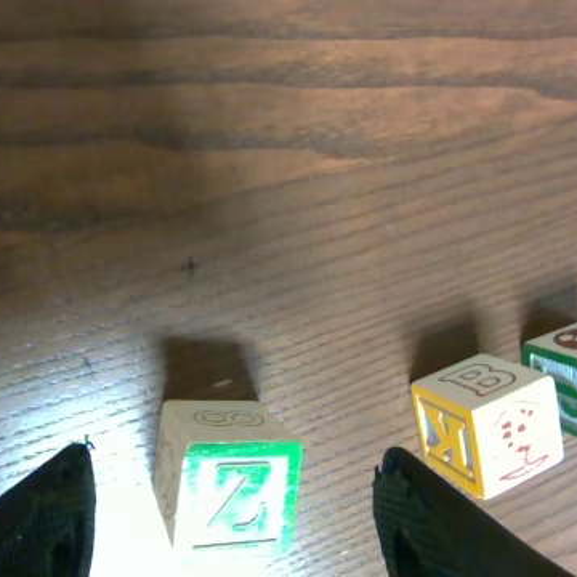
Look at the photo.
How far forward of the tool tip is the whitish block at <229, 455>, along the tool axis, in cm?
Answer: 1.9 cm.
